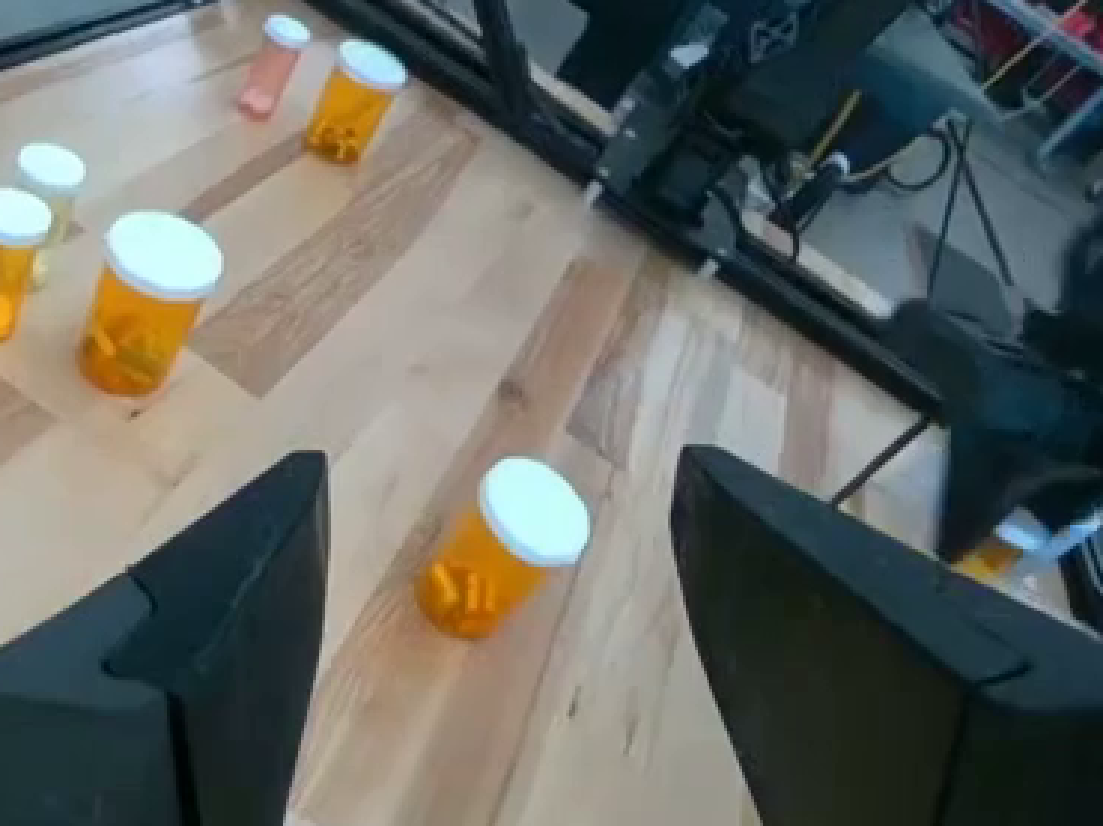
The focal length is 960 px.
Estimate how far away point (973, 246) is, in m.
3.689
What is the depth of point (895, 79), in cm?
106.7
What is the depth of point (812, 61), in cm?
63.4
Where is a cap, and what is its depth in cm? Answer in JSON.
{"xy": [7, 216], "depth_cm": 35.3}
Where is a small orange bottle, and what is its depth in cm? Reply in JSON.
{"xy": [517, 535], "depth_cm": 35.4}
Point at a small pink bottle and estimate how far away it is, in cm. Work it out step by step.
Pixel: (287, 37)
Endpoints: (256, 119), (292, 18)
Span in pixels = sqrt((292 - 256)^2 + (119 - 18)^2) = 107 px
True span ≈ 6.6 cm
Depth = focal length * true span / span in pixels = 960 * 6.6 / 107 = 59.2 cm
